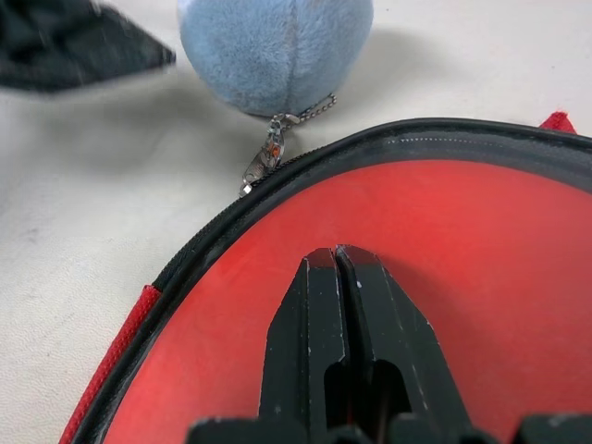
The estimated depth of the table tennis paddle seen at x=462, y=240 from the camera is 0.107 meters.
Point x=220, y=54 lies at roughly 0.131 meters from the camera.
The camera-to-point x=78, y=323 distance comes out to 0.130 meters.
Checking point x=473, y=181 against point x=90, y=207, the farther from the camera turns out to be point x=90, y=207.
